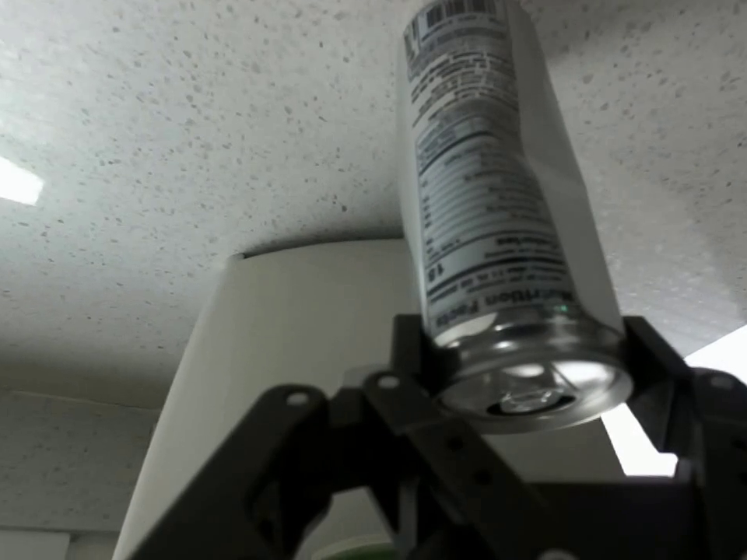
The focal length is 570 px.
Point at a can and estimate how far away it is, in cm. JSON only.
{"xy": [518, 302], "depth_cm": 13.4}
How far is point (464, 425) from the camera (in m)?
0.10
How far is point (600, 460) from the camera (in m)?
0.27
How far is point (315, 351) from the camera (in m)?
0.28
